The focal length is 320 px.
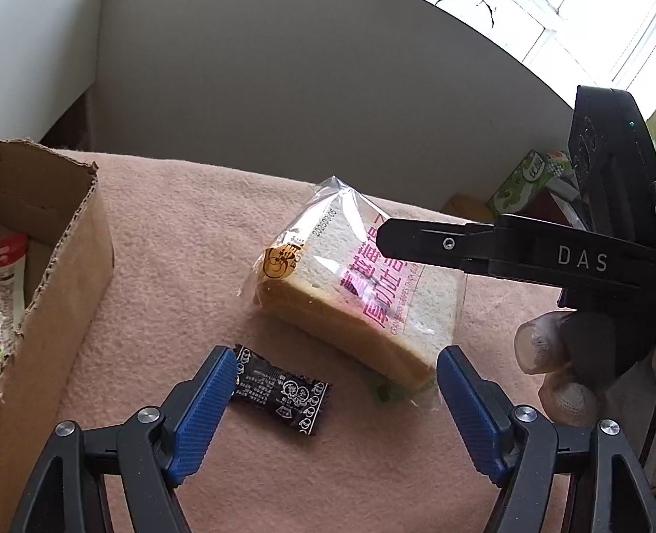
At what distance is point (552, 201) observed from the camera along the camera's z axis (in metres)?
0.70

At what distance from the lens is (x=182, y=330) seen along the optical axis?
0.14 metres

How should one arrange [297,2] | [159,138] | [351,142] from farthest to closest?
[351,142] > [159,138] > [297,2]

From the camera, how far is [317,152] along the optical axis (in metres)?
0.70

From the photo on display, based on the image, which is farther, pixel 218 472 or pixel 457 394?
pixel 218 472

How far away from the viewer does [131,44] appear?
40.7 cm

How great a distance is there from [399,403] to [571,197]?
98.5 centimetres

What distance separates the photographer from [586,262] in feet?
0.27

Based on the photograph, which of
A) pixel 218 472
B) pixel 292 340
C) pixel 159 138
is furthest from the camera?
pixel 159 138

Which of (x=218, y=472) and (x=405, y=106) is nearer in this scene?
(x=218, y=472)

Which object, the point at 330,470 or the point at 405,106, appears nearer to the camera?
the point at 330,470

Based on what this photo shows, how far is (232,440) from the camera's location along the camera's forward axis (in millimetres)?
124

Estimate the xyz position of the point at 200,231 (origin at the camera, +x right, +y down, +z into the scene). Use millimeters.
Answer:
(-78, -21, 182)

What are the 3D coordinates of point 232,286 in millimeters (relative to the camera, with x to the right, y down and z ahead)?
(-53, 11, 170)

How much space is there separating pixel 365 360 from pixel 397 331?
0.03m

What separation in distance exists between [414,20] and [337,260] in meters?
0.58

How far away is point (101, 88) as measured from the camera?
17.98 inches

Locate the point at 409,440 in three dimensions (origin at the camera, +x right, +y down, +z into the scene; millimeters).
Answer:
(44, 95, 152)

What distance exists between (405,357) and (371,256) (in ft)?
0.18

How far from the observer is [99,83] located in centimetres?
44.5

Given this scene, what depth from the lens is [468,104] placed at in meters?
0.63

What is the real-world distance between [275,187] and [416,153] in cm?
61.8

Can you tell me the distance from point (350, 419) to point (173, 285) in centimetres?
11.6
